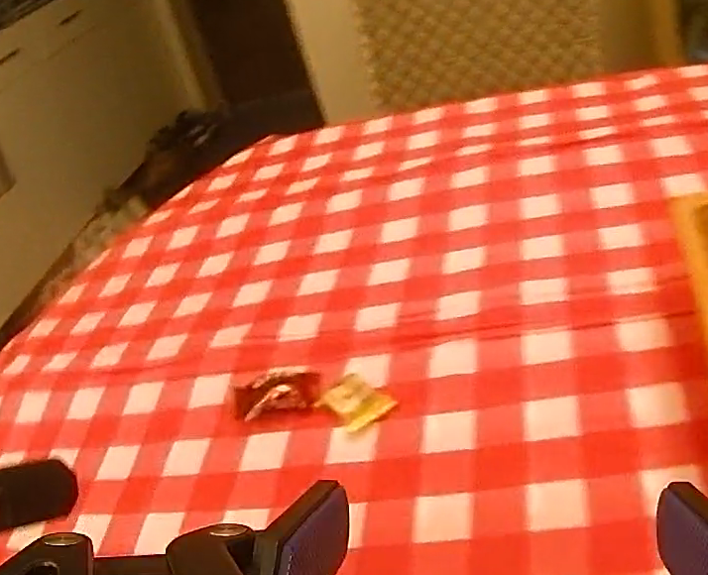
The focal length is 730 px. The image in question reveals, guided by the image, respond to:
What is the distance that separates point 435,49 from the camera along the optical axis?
127.3 cm

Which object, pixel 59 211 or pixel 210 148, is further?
pixel 210 148

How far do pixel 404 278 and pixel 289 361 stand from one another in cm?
10.2

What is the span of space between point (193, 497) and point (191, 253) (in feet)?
0.96

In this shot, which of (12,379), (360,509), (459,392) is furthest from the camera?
(12,379)

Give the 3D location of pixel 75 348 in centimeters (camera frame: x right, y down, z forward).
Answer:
(-23.5, 4.8, 59.0)

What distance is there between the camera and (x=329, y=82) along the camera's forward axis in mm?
1615

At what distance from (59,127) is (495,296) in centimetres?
245.7

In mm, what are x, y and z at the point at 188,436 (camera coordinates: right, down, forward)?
(-106, 91, 453)

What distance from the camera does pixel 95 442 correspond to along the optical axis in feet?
1.58

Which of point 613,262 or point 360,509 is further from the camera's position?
point 613,262

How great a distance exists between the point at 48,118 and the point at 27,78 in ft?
0.57

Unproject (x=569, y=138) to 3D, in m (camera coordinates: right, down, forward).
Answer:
(0.184, -0.131, 0.616)

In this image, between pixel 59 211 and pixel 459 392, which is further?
pixel 59 211

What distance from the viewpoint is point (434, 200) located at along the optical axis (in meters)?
0.59

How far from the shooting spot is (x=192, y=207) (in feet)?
2.44

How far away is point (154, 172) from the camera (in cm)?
289.8

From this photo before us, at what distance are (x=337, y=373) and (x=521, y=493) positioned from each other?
0.506 feet

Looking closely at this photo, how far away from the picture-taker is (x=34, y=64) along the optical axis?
240.0 cm

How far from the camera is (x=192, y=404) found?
47.7 cm

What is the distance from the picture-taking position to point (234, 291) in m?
0.58

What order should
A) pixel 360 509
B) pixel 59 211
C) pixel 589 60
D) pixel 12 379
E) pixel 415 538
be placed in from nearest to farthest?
pixel 415 538 < pixel 360 509 < pixel 12 379 < pixel 589 60 < pixel 59 211

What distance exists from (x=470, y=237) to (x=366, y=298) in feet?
0.30
